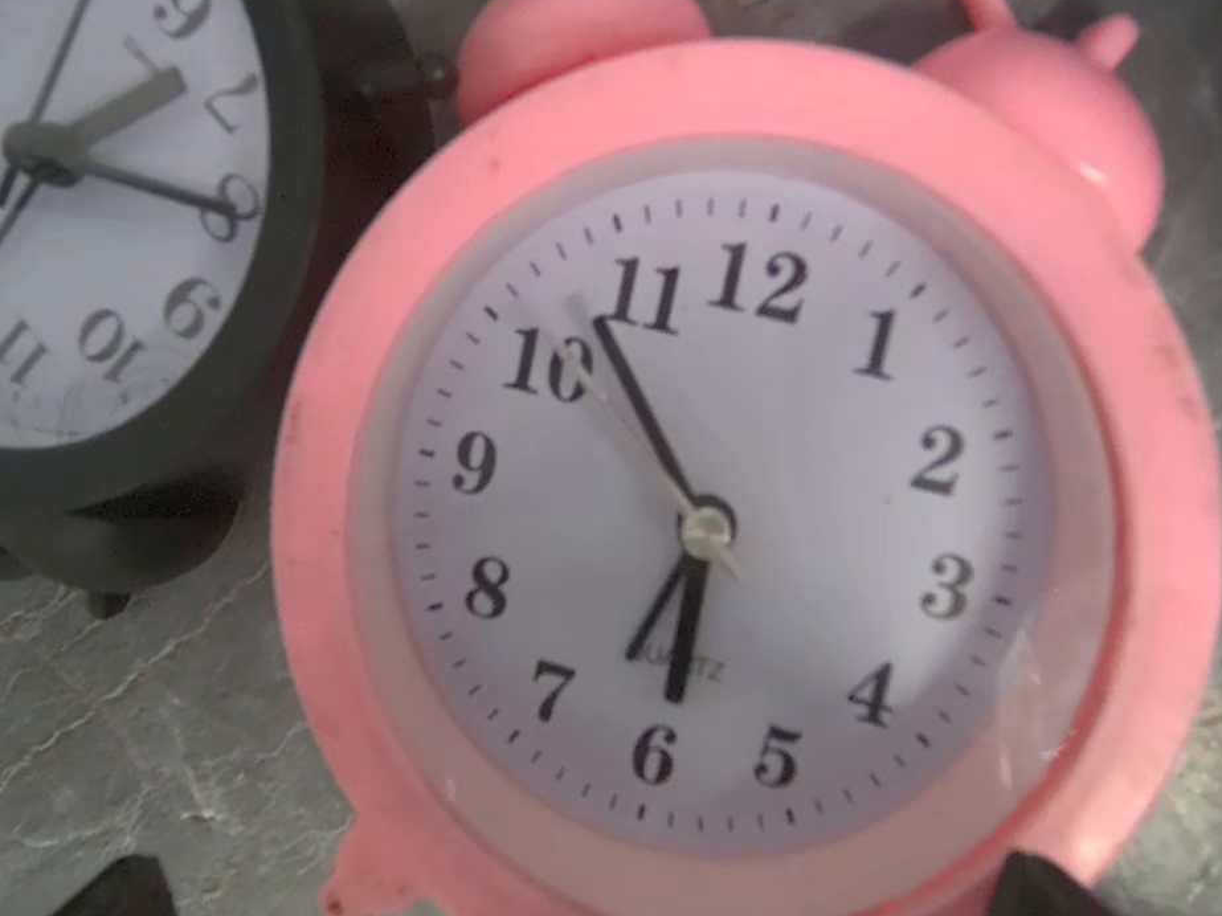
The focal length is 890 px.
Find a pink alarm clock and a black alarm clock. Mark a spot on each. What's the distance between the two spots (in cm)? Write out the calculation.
Pink alarm clock: pixel (747, 462), depth: about 10.1 cm
Black alarm clock: pixel (50, 88), depth: about 10.9 cm
Gap in the image plane: about 9.4 cm
Depth gap = 10.9 - 10.1 = 0.8 cm
Total distance = sqrt(gap in the image plane^2 + depth gap^2) = sqrt(9.4^2 + 0.8^2) = 9.4 cm
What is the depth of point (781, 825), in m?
0.101
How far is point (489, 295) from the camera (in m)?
0.102
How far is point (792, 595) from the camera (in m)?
0.101
